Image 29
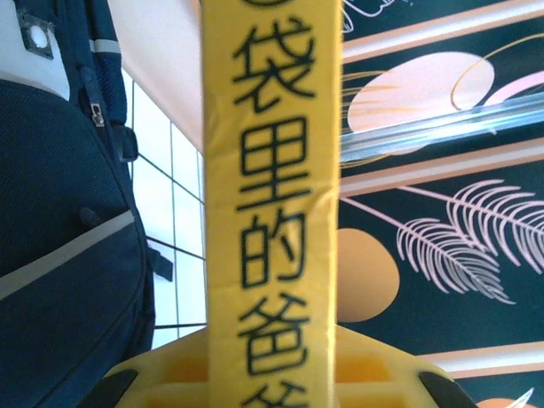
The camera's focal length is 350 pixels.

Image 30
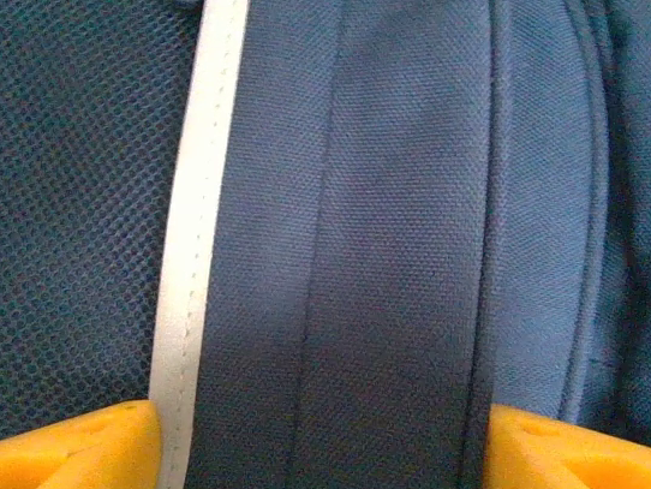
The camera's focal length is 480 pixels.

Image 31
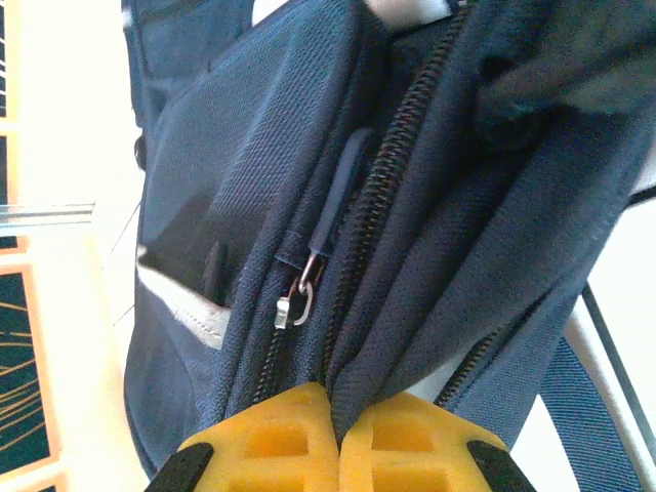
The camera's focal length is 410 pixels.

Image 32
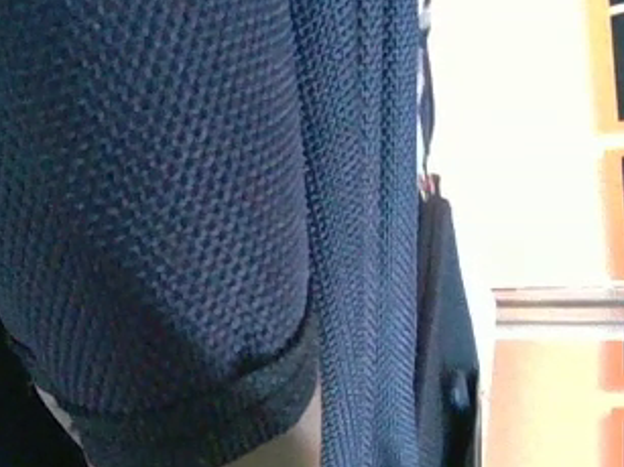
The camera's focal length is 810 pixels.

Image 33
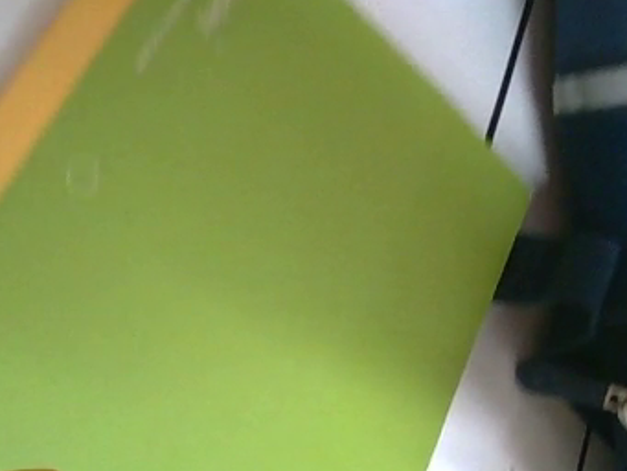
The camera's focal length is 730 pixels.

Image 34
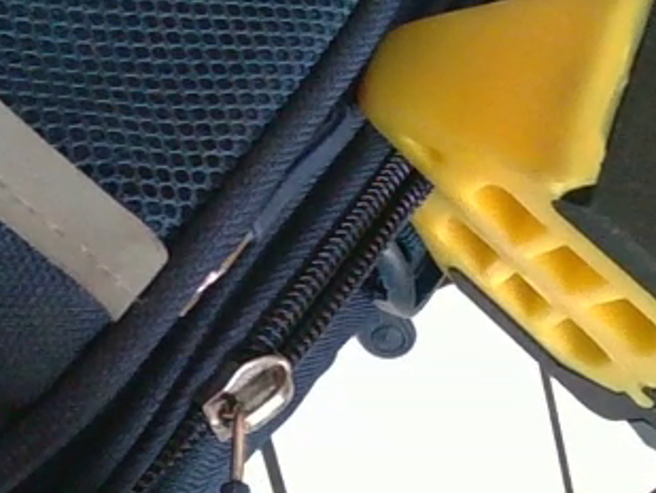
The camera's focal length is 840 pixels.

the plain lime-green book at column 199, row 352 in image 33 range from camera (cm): 17.2
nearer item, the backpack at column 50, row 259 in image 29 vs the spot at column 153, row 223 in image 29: backpack at column 50, row 259 in image 29
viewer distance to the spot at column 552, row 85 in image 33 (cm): 26.3
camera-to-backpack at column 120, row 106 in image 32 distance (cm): 5.0
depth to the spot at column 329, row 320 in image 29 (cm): 5.0
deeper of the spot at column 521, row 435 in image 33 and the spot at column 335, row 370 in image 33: spot at column 521, row 435 in image 33
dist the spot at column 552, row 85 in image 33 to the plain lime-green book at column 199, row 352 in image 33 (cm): 16.8
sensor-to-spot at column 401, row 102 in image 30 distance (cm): 9.7
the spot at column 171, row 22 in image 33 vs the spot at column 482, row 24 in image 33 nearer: spot at column 171, row 22 in image 33
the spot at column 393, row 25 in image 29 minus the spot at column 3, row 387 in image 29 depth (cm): 31.2
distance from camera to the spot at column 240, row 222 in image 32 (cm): 5.6
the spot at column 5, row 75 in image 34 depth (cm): 9.7
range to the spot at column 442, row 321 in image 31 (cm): 7.4
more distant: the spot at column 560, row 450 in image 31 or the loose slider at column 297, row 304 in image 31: spot at column 560, row 450 in image 31
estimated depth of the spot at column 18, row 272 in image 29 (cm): 16.3
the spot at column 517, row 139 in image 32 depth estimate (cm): 58.0
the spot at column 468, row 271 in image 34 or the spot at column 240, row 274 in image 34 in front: spot at column 240, row 274 in image 34
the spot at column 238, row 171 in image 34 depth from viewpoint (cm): 11.5
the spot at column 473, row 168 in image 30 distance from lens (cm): 9.1
